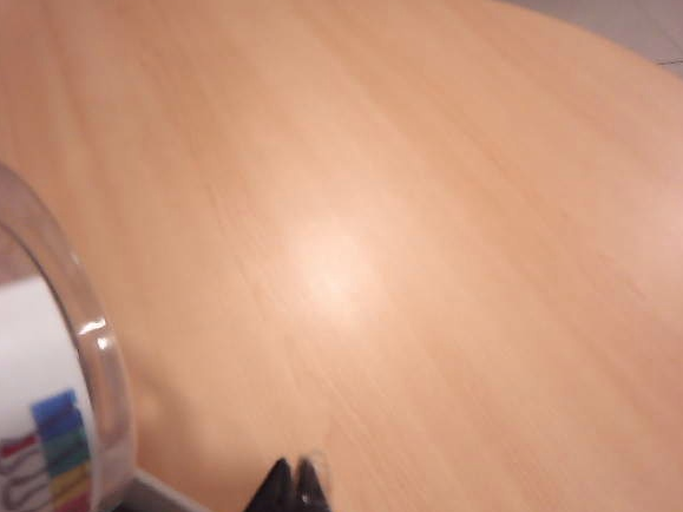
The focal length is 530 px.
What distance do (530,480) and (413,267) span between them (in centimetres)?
15.3

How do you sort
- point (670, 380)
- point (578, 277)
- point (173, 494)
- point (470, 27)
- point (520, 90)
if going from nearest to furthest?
point (173, 494), point (670, 380), point (578, 277), point (520, 90), point (470, 27)

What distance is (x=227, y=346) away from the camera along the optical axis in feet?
1.12

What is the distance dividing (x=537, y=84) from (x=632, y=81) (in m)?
0.09

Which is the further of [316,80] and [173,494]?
[316,80]

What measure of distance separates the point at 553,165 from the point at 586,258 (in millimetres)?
95

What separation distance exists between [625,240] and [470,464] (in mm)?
207

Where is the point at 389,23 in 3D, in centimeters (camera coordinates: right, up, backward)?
(5.1, 24.6, -57.2)

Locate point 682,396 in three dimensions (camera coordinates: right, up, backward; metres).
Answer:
(0.202, -0.083, -0.319)

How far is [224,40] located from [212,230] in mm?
255

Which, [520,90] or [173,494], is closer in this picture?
[173,494]

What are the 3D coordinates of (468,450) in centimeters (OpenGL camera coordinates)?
(7.2, -10.9, -30.2)

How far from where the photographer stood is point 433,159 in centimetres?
44.6

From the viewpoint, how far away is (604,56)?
530 mm

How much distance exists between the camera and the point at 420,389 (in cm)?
32.3

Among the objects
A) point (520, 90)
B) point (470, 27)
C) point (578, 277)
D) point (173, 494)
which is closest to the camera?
point (173, 494)

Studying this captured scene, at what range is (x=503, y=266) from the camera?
379 mm

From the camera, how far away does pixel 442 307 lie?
14.13 inches

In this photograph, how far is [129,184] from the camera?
0.43 meters

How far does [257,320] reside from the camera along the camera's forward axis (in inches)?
13.94

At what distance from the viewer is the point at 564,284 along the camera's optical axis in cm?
36.8

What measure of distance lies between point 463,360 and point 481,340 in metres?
0.02

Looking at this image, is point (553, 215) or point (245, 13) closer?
point (553, 215)
